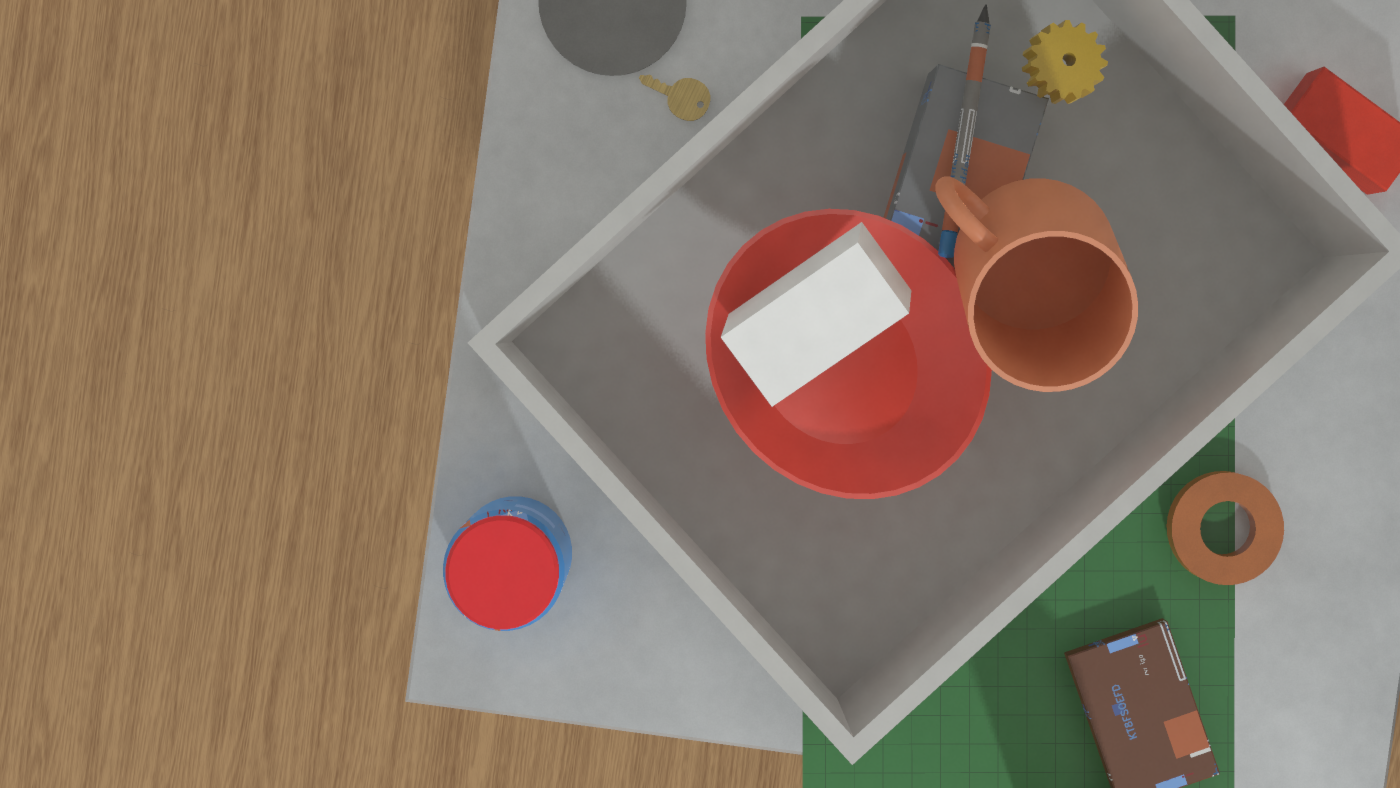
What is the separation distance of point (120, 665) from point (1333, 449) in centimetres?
104.0

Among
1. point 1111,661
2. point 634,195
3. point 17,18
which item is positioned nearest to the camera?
point 634,195

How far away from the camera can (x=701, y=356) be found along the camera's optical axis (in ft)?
6.00

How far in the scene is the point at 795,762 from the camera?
2.46 metres

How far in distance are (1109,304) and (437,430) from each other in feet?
2.83

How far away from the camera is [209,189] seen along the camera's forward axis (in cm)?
244.6

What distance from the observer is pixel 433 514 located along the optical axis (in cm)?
183.2

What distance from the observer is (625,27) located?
182.2 centimetres

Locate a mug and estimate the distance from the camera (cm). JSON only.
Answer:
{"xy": [1041, 285], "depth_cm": 173.3}

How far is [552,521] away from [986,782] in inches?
11.88

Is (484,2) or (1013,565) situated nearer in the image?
(1013,565)

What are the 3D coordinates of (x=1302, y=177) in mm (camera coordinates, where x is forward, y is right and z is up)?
(1705, 324, 116)

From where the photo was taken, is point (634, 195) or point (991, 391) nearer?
point (634, 195)

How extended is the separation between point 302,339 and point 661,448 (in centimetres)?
68.7

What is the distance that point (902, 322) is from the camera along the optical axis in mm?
1749

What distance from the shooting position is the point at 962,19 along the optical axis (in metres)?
1.82

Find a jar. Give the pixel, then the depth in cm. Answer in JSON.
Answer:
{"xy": [508, 563], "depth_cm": 168.3}

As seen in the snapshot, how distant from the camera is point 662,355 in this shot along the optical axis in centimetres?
182.7

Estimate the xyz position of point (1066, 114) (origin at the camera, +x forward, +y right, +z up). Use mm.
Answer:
(1826, 211, 161)
